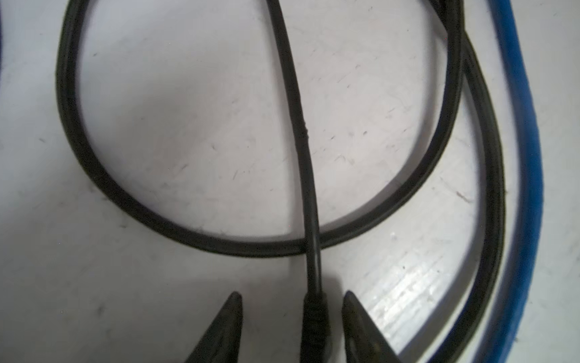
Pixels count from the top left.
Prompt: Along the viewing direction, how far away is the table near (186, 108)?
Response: From the lens, the table near (186, 108) is about 10.7 cm away.

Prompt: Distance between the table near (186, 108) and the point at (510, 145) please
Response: The segment joining the table near (186, 108) and the point at (510, 145) has a length of 15.6 cm.

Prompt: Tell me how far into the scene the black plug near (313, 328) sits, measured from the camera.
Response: The depth of the black plug near (313, 328) is 9.0 cm.

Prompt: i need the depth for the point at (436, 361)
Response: The point at (436, 361) is at a depth of 9.2 cm.

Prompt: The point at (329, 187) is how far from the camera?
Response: The camera sees the point at (329, 187) at a depth of 10.4 cm.

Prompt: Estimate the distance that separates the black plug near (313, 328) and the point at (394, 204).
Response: Straight-line distance, the black plug near (313, 328) to the point at (394, 204): 5.8 cm.

